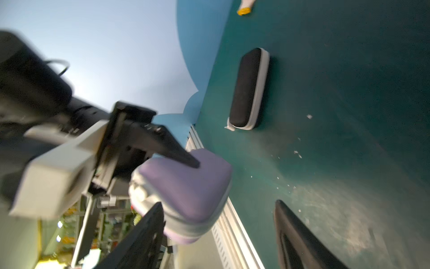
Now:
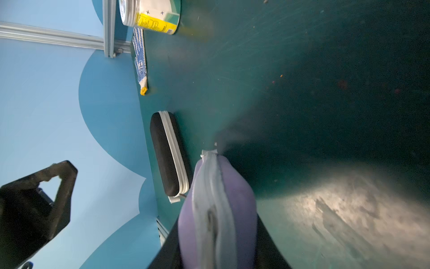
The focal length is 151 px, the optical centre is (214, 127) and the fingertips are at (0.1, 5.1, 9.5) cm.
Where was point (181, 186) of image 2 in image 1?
[248, 124]
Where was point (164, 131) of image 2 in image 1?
[258, 71]
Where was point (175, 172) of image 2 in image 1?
[249, 111]
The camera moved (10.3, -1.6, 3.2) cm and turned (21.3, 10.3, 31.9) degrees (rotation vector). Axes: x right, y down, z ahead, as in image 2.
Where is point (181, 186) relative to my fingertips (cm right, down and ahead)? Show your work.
Same point in image 1: (248, 124)
Lens distortion: small
Corrected for the turn = (248, 124) rotated by (-21.3, -10.3, -31.9) degrees = (231, 168)
Shift in x = 231 − 181 = 50 px
Pixels from centre = 231 − 214 = 17 px
Depth = (focal length × move right − pixels from centre × move ahead) ÷ shift = (151 × 10.3 − 17 × 3.2) ÷ 50 = (1555.3 − 54.4) ÷ 50 = 1500.9 ÷ 50 = 30.0 cm
Right of the camera ≈ -6.7 cm
Down from the camera ≈ 10.9 cm
From the fingertips = (right, down, depth) − fingertips = (-6.7, 10.9, 30.0) − (0.1, 5.1, 9.5) = (-6.8, 5.8, 20.5) cm
Between the fingers? no
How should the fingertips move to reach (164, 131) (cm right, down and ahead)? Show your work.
Same point in image 1: (258, 71)
Lens distortion: small
Corrected for the turn = (258, 71) rotated by (-21.3, -10.3, -31.9) degrees = (211, 121)
Shift in x = 211 − 164 = 47 px
Pixels from centre = 211 − 214 = -3 px
Depth = (focal length × move right − pixels from centre × move ahead) ÷ shift = (151 × 10.3 − (-3) × 3.2) ÷ 47 = (1555.3 − (-9.6)) ÷ 47 = 1564.9 ÷ 47 = 33.3 cm
Right of the camera ≈ -11.1 cm
Down from the camera ≈ 0.7 cm
From the fingertips = (right, down, depth) − fingertips = (-11.1, 0.7, 33.3) − (0.1, 5.1, 9.5) = (-11.2, -4.4, 23.8) cm
Between the fingers? no
